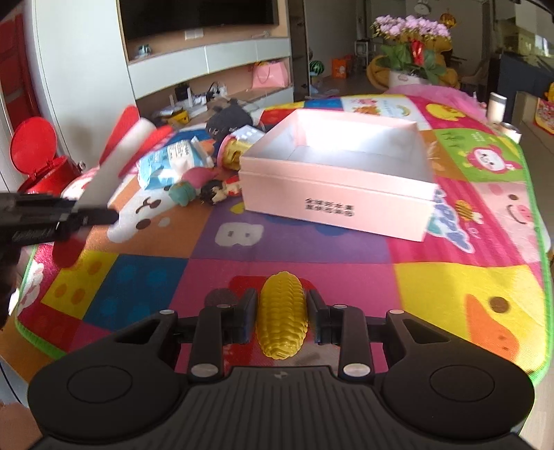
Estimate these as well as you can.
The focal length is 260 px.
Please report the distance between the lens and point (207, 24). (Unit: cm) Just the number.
128
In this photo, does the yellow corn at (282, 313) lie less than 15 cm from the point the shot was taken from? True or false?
true
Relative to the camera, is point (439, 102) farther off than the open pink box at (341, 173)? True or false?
true
